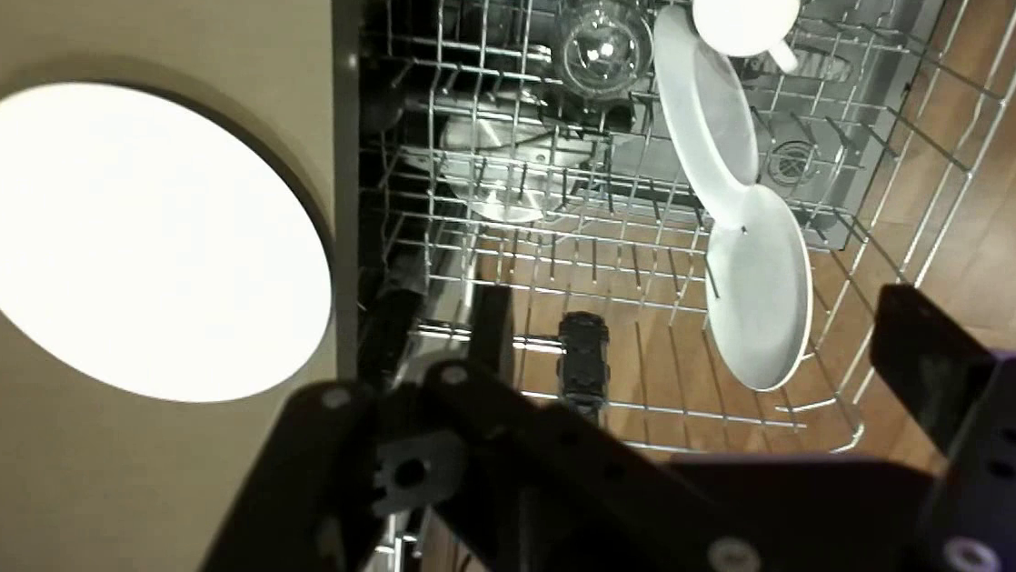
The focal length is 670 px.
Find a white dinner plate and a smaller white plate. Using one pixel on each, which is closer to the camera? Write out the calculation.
White dinner plate: at (700, 88), depth ≈ 51.6 cm
Smaller white plate: at (756, 252), depth ≈ 64.3 cm
Comparison: 51.6 < 64.3
Closer: white dinner plate
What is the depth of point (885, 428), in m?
1.700
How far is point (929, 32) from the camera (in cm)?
98.0
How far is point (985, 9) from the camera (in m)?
1.176
